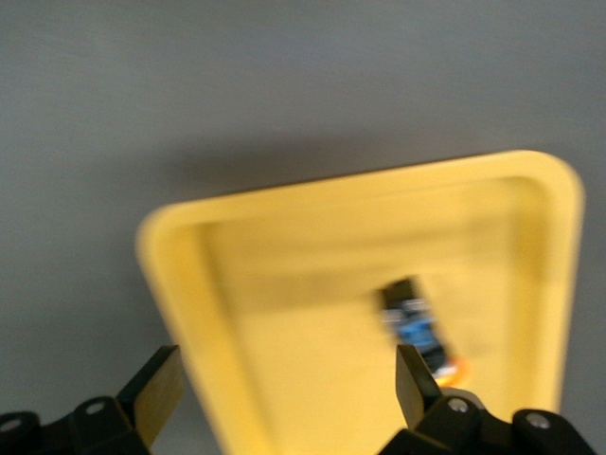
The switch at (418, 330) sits 0.238 m from the camera.
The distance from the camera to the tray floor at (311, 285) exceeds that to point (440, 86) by 0.062 m.
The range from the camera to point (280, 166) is 0.241 m.
